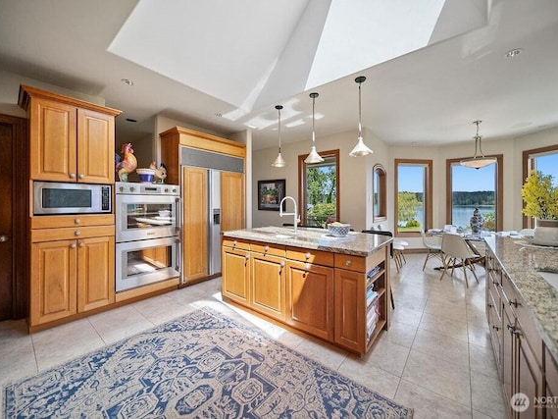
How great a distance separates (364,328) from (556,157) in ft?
17.9

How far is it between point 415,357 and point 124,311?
10.0ft

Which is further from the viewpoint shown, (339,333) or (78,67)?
(78,67)

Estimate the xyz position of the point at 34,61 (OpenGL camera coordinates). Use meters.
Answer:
(-2.38, 1.45, -2.44)

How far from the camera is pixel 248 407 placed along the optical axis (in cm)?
145

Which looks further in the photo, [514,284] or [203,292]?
[203,292]

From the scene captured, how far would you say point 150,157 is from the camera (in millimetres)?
4831

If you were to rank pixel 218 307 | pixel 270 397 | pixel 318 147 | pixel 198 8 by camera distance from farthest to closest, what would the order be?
pixel 318 147
pixel 218 307
pixel 198 8
pixel 270 397

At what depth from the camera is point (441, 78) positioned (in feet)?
7.98

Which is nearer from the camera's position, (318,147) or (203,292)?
(203,292)

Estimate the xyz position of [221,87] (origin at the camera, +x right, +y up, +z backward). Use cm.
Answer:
(-72, 155, -302)

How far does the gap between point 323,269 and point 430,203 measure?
4.99 meters

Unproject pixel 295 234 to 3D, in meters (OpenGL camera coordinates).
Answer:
(0.21, -0.28, -2.64)

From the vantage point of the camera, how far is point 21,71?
8.56ft

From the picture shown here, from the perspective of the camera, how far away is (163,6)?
2.11 metres

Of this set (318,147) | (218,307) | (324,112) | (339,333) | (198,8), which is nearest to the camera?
(339,333)

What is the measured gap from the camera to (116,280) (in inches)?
112

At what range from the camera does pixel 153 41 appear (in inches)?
90.9

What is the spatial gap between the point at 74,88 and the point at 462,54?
4.25 m

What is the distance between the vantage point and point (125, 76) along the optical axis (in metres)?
2.64

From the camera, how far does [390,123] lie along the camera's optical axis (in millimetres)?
3940

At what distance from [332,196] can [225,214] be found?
238cm

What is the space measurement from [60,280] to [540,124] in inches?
287
